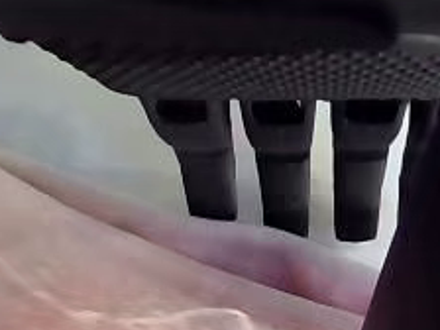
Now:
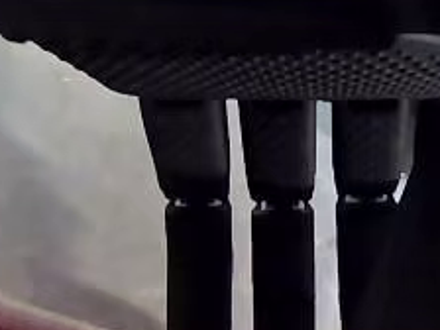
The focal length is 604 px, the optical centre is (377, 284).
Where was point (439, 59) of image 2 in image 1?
on the gripper
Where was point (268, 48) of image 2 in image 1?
on the gripper
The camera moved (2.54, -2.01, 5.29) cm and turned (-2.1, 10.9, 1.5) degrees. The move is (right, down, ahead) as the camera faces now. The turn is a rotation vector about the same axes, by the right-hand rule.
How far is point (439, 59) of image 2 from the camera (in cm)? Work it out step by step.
Same point in image 1: it moves with the camera, so can't triangulate
Depth ≈ 7.0 cm
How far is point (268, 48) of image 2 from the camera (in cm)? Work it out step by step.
Same point in image 1: it moves with the camera, so can't triangulate
Depth ≈ 6.2 cm
